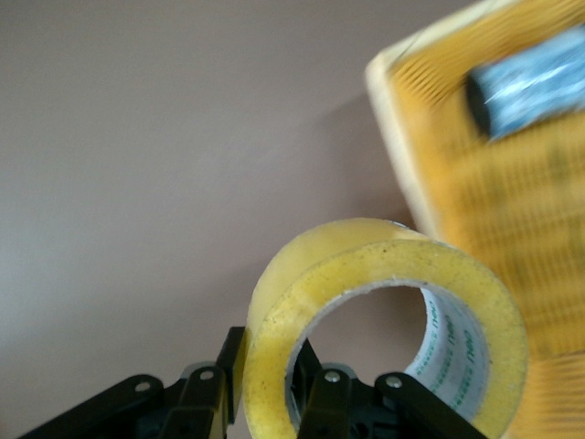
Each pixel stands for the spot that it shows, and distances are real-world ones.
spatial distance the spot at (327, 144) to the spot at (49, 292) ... 0.317 meters
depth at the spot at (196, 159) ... 0.307 meters
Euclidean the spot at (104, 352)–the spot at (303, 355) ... 0.308 meters
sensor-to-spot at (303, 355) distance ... 0.134 meters
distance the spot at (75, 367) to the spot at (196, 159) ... 0.258 meters
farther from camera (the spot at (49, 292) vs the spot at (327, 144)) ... the spot at (49, 292)
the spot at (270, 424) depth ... 0.135 meters
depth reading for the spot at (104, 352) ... 0.356 meters
